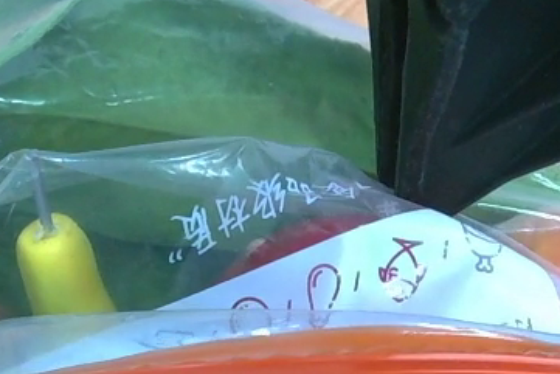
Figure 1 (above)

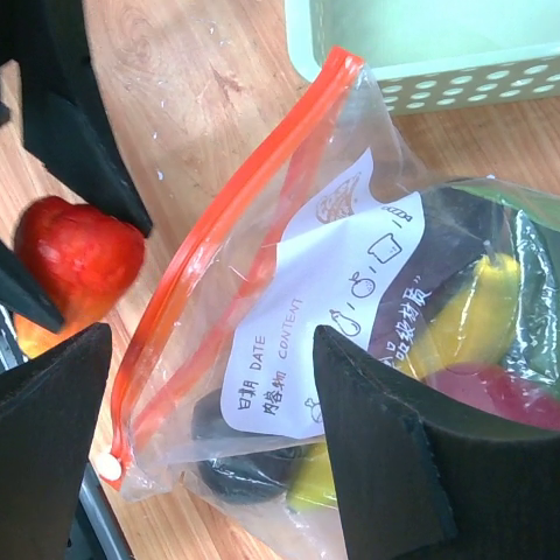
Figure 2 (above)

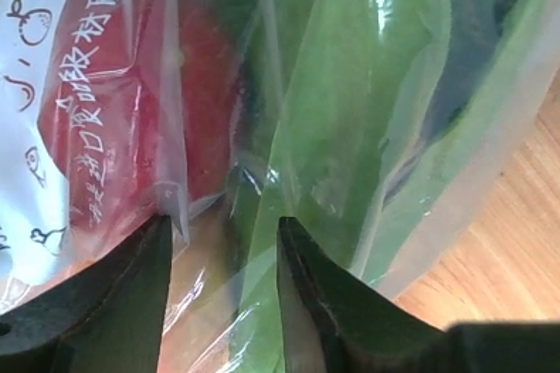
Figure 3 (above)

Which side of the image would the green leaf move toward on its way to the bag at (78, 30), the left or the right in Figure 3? left
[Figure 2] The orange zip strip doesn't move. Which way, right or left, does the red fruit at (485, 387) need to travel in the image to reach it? left
